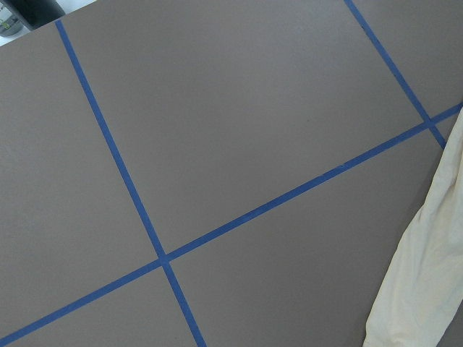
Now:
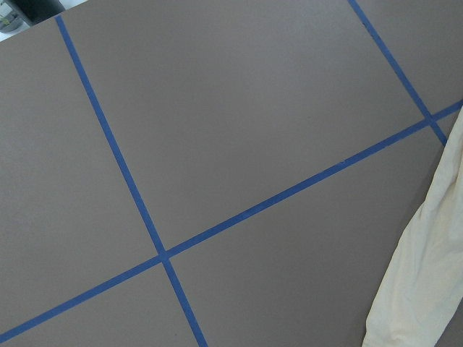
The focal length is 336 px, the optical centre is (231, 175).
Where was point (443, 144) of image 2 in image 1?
[442, 147]
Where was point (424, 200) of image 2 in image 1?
[423, 203]
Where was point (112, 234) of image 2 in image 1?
[112, 238]
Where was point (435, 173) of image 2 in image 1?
[434, 176]
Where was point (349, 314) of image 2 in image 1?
[348, 317]
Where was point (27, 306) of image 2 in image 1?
[27, 310]
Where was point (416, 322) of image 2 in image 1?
[416, 325]
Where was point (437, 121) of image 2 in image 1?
[436, 124]
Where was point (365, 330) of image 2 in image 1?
[365, 333]
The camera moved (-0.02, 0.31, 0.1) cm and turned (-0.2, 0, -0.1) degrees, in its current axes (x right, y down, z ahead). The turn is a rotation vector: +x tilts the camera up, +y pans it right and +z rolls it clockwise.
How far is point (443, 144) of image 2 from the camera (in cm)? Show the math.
In image 1: (442, 147)
Lens distortion: small
Without the rotation = (442, 147) rotated by (0.2, 0, 0.1) degrees = (442, 146)
Shift in y = 146 − 144 = 2 px, too small to triangulate
Depth ≈ 44.9 cm
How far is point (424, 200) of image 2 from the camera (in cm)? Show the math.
In image 1: (423, 203)
Lens distortion: small
Without the rotation = (423, 203) rotated by (0.2, 0, 0.1) degrees = (423, 202)
Shift in y = 202 − 200 = 2 px, too small to triangulate
Depth ≈ 43.6 cm
